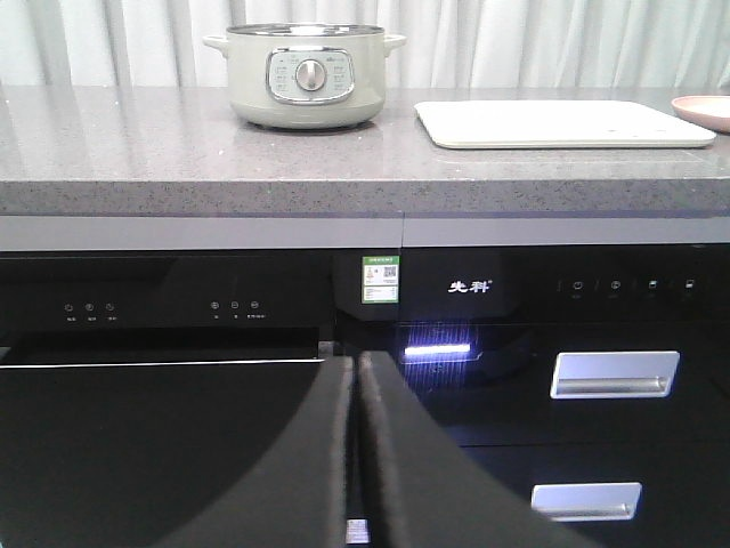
what is distance between the spot at pixel [154, 216] and the pot at [303, 75]
A) 27.5 centimeters
B) 45.9 centimeters
A)
If I'm looking through this camera, how far away is the spot at pixel [727, 73]?
A) 221.8 centimeters
B) 120.8 centimeters
B)
Can you tell me whether the spot at pixel [327, 70] or the spot at pixel [375, 524] is closer to the camera?
A) the spot at pixel [375, 524]
B) the spot at pixel [327, 70]
A)
Not the pixel distance, the real one: how far is the spot at pixel [327, 70] from the spot at pixel [375, 524]?
A) 40.7 centimeters
B) 73.0 centimeters
B)
Which is at a greater distance from the camera, the spot at pixel [120, 333] or the spot at pixel [578, 59]?
A) the spot at pixel [120, 333]
B) the spot at pixel [578, 59]
B)
